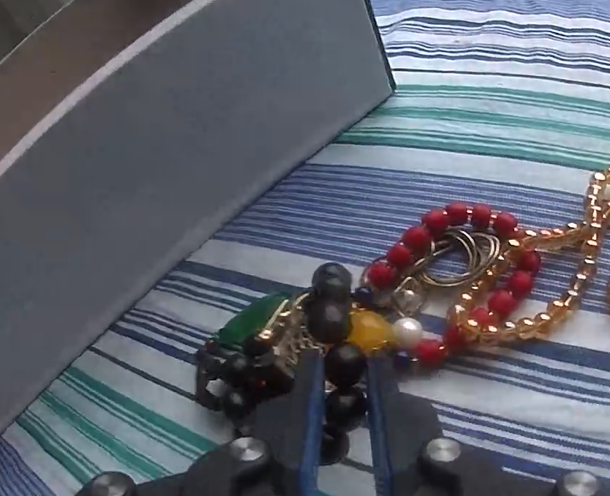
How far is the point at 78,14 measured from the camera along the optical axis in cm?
36.2

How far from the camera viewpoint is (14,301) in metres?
0.178

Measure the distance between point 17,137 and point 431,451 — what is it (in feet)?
1.591

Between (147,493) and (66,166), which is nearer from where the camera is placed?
(147,493)

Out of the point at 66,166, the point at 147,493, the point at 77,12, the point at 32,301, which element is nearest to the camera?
the point at 147,493

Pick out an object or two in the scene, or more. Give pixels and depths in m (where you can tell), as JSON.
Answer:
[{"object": "red bead bracelet", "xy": [422, 234]}, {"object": "black bead bracelet", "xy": [344, 358]}, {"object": "green pendant", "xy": [251, 321], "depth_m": 0.180}, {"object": "striped bedspread", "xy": [567, 431], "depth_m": 0.119}]

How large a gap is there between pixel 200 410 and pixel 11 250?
107 millimetres

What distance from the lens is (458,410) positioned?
0.139 metres

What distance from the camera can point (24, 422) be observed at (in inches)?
8.16

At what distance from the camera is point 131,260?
207 mm

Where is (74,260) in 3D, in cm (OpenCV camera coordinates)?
(-10.6, 0.6, 18.8)

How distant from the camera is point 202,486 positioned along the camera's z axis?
6.9 centimetres

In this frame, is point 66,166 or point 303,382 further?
point 66,166

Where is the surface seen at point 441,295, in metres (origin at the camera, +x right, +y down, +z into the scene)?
(0.051, 0.018, 0.163)

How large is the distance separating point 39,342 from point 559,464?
0.233m

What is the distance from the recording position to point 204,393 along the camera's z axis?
0.552 ft

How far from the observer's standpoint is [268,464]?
0.254 feet

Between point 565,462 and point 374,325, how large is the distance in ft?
0.266
